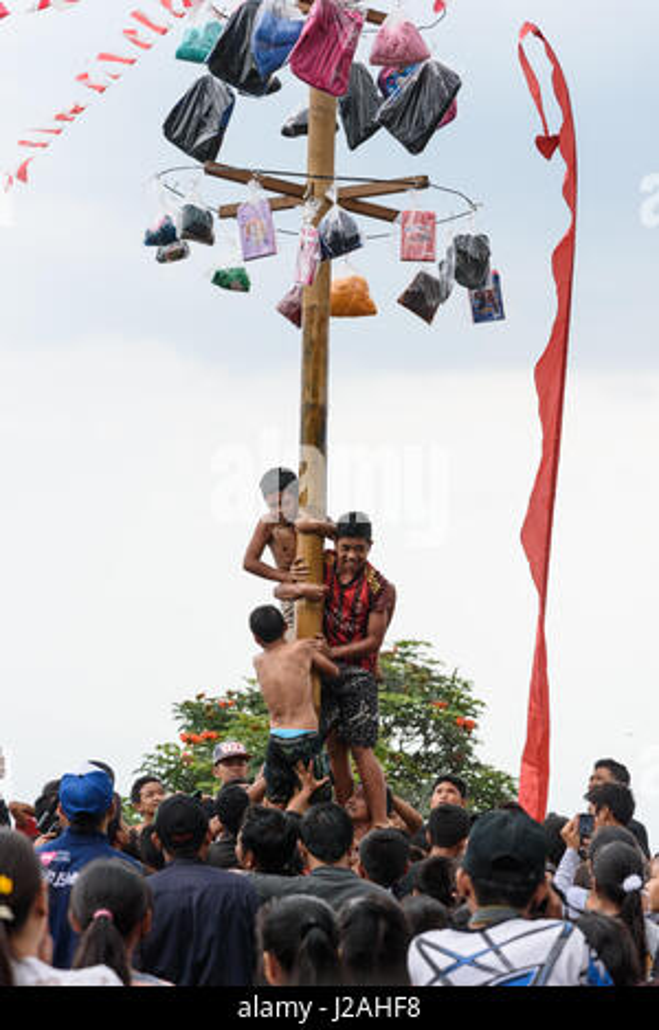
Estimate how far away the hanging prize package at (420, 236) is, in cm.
975.0
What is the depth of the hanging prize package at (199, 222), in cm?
989.1
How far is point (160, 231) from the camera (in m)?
10.234
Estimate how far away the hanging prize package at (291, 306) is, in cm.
1046.1
